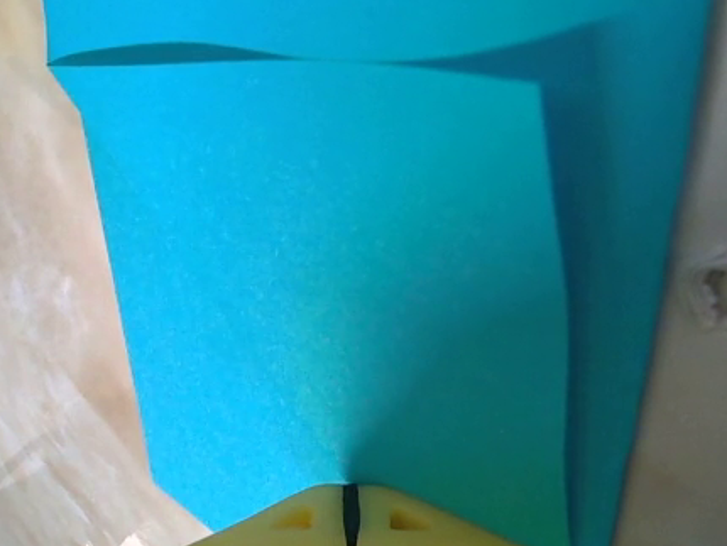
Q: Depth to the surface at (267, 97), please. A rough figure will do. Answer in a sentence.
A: The surface at (267, 97) appears at a camera distance of 76 mm.
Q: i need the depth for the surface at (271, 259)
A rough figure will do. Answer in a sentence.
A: The estimated depth of the surface at (271, 259) from the camera is 87 mm.
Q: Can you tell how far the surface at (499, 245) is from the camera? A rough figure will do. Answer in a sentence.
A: The surface at (499, 245) is at a depth of 62 mm.
